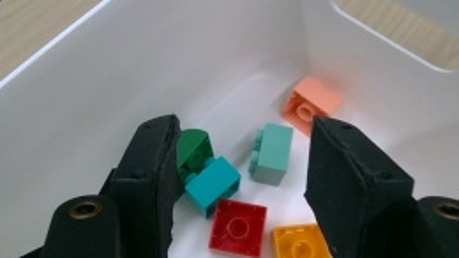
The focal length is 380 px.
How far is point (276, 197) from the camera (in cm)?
26.7
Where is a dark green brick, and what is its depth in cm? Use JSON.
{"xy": [195, 152], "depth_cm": 25.1}
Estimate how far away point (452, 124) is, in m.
0.229
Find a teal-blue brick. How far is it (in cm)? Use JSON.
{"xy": [212, 184], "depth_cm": 23.9}
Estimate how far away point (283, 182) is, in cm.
27.2
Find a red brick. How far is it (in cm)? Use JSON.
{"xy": [237, 228], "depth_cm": 23.8}
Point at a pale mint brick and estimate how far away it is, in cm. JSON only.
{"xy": [270, 152], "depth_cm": 24.6}
